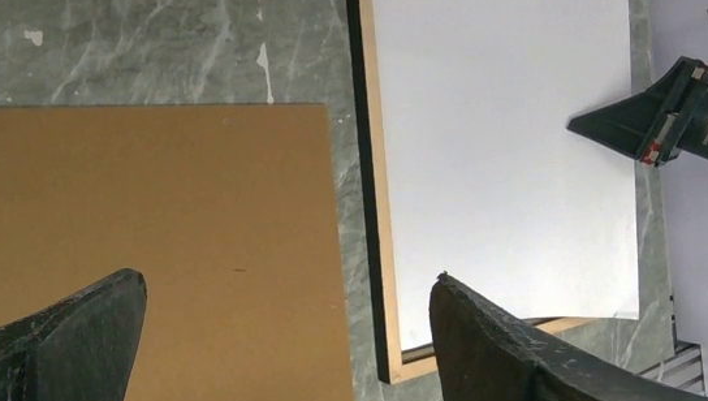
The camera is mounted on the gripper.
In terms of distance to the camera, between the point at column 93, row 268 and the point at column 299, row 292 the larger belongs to the point at column 299, row 292.
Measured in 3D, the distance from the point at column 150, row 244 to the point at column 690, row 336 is 33 in.
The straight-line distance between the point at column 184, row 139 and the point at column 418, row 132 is 10 in.
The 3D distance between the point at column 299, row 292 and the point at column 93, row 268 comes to 7 in.
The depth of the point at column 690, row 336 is 35 in.
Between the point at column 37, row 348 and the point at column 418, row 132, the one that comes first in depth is the point at column 37, row 348.
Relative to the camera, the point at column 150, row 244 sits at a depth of 17 in.
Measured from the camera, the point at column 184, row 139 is 17 in away.
